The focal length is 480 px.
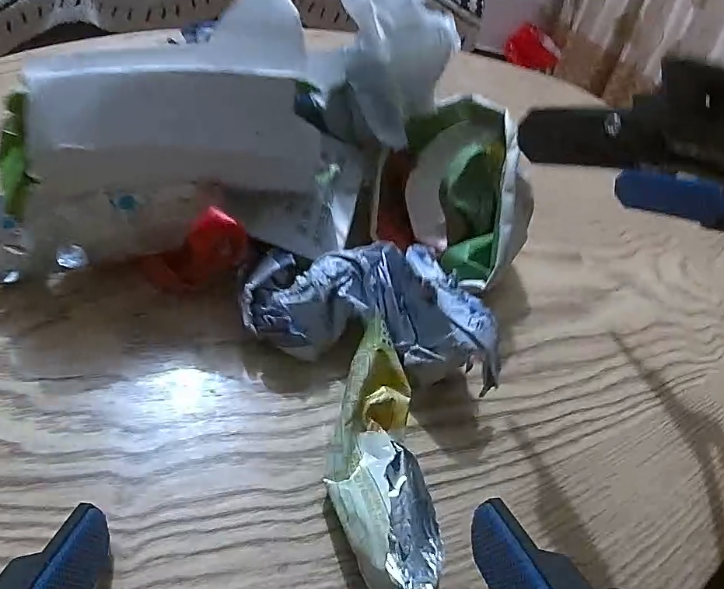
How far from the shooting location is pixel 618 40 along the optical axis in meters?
1.755

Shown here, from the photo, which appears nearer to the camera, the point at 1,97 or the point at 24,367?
the point at 24,367

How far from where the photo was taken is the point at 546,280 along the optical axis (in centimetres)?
23.3

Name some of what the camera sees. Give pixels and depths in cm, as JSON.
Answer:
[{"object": "foil snack wrapper", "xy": [385, 509], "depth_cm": 10.8}]

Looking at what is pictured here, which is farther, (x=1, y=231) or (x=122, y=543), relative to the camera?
(x=1, y=231)

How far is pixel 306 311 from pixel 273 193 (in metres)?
0.045

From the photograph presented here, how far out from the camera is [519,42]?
6.945 ft

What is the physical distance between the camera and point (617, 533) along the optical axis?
0.143 metres

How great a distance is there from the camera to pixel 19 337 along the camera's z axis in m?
0.134

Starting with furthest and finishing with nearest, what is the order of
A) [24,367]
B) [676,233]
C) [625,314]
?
[676,233]
[625,314]
[24,367]

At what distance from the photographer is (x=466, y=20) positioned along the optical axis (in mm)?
1126

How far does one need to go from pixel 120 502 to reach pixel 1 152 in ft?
0.415

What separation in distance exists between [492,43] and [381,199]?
2420mm

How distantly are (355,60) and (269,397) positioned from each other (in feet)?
0.439

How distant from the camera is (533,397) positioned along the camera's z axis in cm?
17.6

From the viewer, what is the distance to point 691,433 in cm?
19.2

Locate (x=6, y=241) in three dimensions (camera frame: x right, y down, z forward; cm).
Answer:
(-12.1, -2.4, 13.3)

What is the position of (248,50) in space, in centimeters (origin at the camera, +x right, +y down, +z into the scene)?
(-3.8, -9.3, 16.0)
